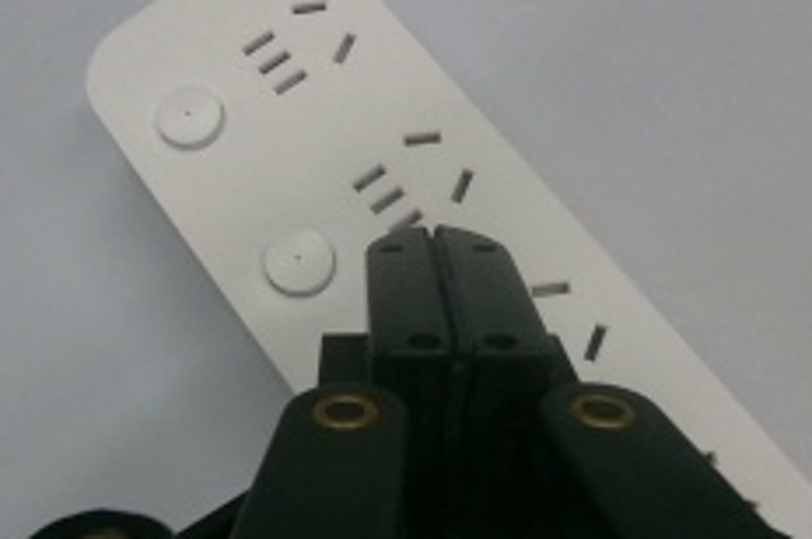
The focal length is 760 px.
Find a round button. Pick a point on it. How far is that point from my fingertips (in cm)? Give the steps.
Where the fingertips would meet: pixel (411, 296), depth ≈ 10.8 cm
Round button: pixel (295, 260), depth ≈ 15.4 cm
Ahead = object depth − fingertip depth = 15.4 − 10.8 = 4.6 cm
Right of the fingertips ≈ -2.1 cm
Down from the fingertips ≈ -0.9 cm
Total distance = √(ahead² + right² + down²) = √(4.6² + (-2.1)² + (-0.9)²) = 5.1 cm
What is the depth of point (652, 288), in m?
0.183
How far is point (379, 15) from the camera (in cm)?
17.1
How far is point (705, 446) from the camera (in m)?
0.143
